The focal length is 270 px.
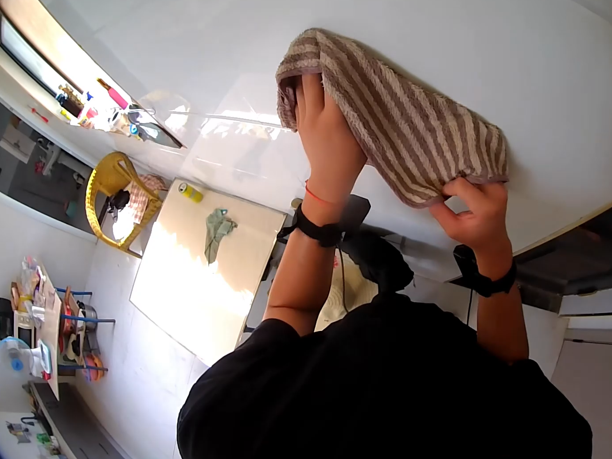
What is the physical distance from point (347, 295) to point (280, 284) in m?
0.705

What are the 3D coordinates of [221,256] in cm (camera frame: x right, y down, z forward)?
(-39.3, 12.6, 121.9)

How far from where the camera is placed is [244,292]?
1165mm

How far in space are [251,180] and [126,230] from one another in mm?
1160

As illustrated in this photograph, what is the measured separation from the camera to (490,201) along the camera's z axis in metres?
0.240

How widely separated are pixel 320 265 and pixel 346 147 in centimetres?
17.7

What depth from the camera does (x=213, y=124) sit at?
158.9cm

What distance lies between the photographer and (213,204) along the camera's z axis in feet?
4.220

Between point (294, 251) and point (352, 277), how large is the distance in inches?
29.33

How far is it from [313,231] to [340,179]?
0.269 ft

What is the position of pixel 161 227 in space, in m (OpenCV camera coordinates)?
(-0.817, -0.007, 1.377)

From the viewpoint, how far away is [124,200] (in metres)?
1.810

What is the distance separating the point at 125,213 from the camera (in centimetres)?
172.4

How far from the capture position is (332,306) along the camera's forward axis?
39.22 inches

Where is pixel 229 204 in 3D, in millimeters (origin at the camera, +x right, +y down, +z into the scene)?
(-375, -119, 1281)

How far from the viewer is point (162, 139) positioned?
771 millimetres

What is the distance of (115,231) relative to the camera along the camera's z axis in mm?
1693
